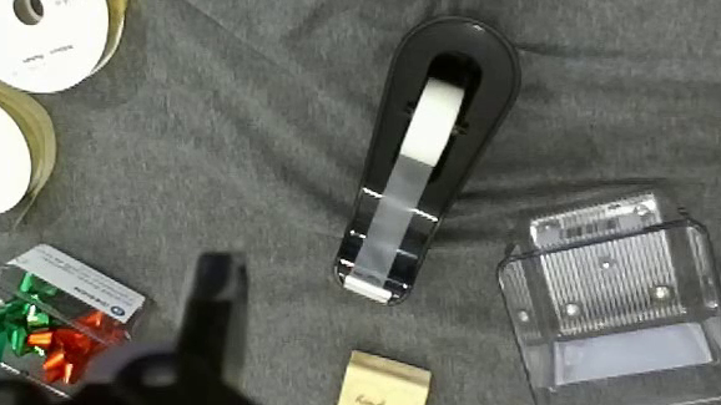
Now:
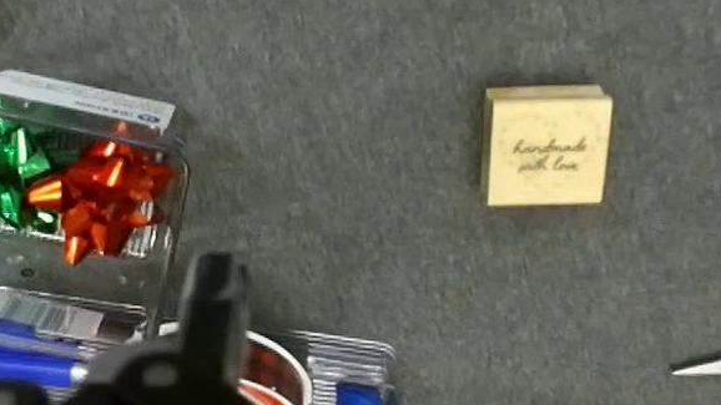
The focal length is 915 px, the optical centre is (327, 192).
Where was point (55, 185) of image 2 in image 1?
[48, 335]
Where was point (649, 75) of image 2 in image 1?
[471, 375]
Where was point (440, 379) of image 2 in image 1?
out of view
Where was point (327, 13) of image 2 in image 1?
[258, 269]
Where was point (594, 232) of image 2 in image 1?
out of view
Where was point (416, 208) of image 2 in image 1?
out of view
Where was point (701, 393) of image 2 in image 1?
out of view
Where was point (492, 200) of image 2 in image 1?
out of view
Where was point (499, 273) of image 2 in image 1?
out of view
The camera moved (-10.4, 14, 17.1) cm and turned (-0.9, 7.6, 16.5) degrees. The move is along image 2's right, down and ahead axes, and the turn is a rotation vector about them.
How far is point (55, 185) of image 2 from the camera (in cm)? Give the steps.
Match in image 1: (48, 335)
Lens distortion: small
With the camera's turn undone = (48, 335) rotated by (0.9, -7.6, -16.5) degrees = (-35, 421)
Parallax in y = 421 - 185 = 236 px
Pixels from centre = 421 - 192 = 229 px
Depth = (focal length * move down - pixels from centre * move ahead) / parallax = (915 * 14 - 229 * 17.1) / 236 = (12810 - 3915.9) / 236 = 8894.1 / 236 = 37.7 cm
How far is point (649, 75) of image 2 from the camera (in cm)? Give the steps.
Match in image 1: (471, 375)
Lens distortion: small
With the camera's turn undone = (471, 375) rotated by (0.9, -7.6, -16.5) degrees = (393, 327)
Parallax in x = 393 - 649 = -256 px
Pixels from centre = 393 - 327 = 66 px
Depth = (focal length * move right - pixels from centre * move ahead) / parallax = (915 * (-10.4) - 66 * 17.1) / (-256) = (-9516 - 1128.6) / (-256) = -10644.6 / (-256) = 41.6 cm
